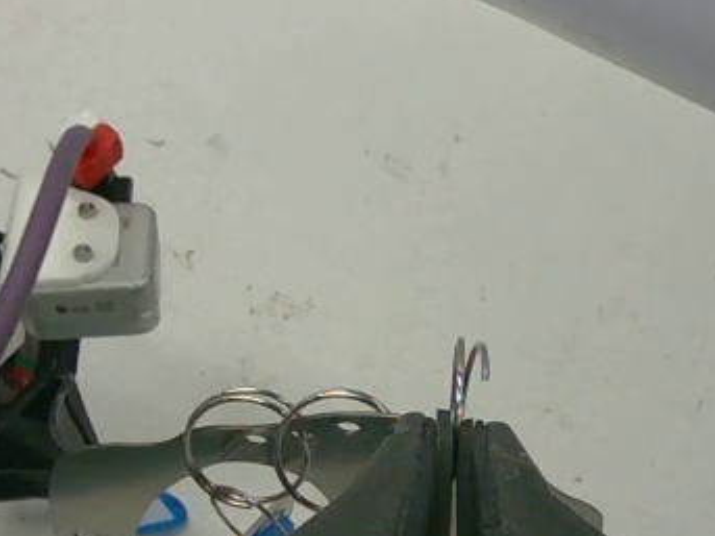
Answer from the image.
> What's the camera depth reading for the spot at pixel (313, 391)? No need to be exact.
525 millimeters
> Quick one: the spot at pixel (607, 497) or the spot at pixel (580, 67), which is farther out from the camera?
the spot at pixel (580, 67)
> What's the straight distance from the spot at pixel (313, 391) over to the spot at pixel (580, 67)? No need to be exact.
374 millimeters
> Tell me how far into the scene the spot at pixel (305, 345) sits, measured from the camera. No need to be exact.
543 millimeters
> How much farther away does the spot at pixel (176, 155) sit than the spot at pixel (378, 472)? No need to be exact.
509 millimeters
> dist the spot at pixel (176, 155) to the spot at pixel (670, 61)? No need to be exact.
415 millimeters
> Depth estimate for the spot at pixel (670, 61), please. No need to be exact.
748 millimeters
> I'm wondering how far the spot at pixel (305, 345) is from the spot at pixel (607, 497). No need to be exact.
198 millimeters
